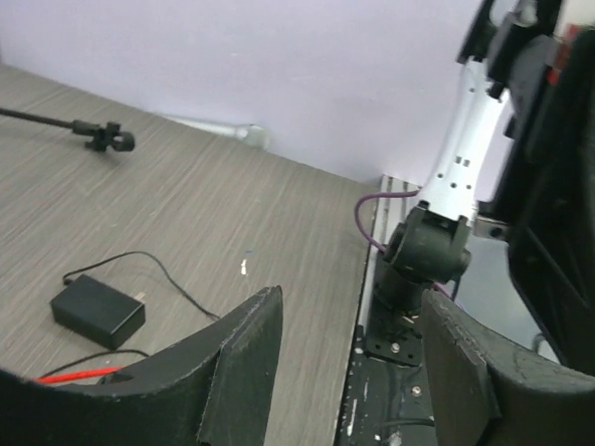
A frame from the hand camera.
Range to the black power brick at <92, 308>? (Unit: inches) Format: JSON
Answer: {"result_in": 16.1}
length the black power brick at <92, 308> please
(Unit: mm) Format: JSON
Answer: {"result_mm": 78}
